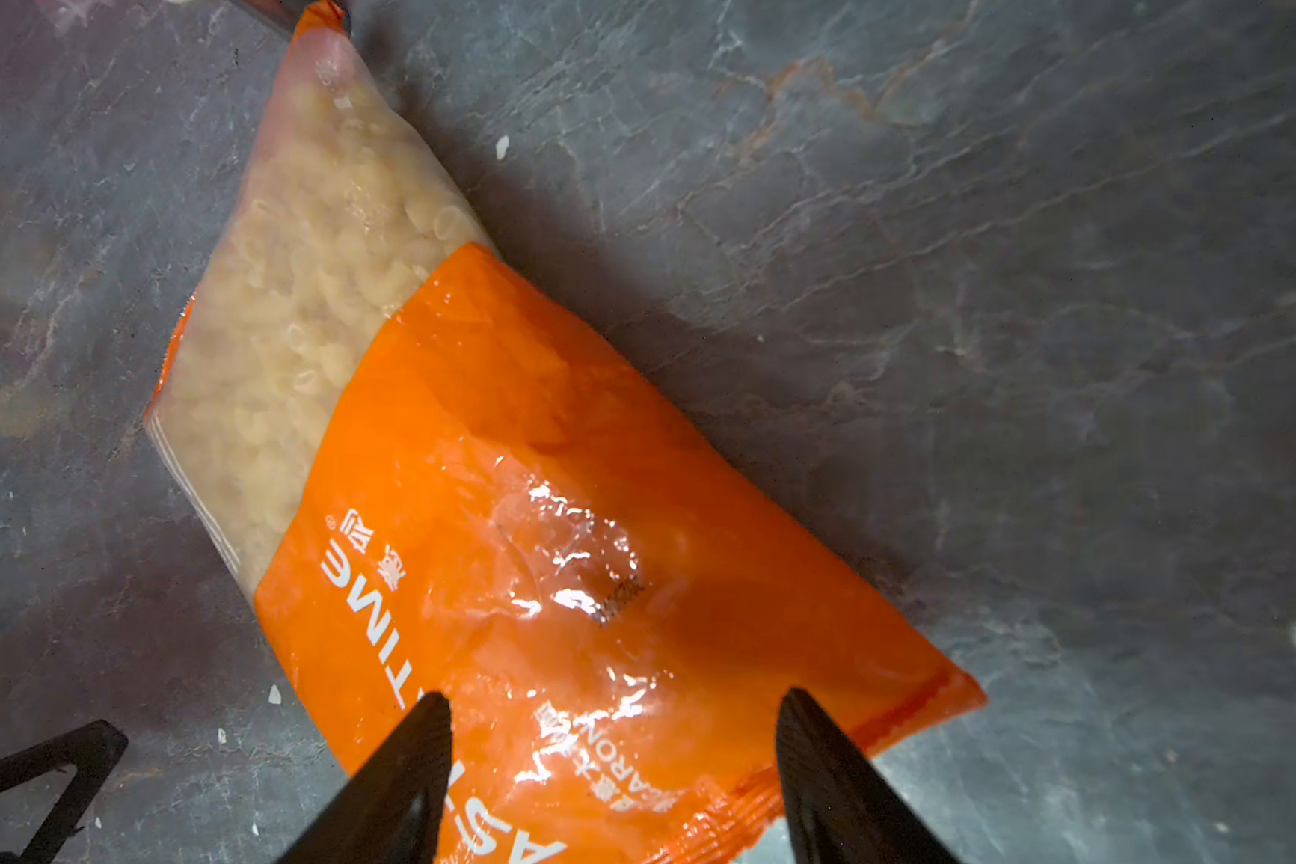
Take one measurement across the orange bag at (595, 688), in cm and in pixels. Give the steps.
Actual size ≈ 15.3 cm
Edges: (323, 438), (757, 837)
Size in pixels = √((757 - 323)² + (837 - 438)²) = 590 px
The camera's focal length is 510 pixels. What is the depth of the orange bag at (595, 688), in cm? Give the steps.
Depth = focal length · actual size / size in pixels = 510 · 15.3 / 590 = 13.2 cm
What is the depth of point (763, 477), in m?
0.142
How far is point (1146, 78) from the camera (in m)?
0.109
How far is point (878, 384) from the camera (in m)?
0.130
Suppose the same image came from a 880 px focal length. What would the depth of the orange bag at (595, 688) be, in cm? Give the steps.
Depth = focal length · actual size / size in pixels = 880 · 15.3 / 590 = 22.8 cm
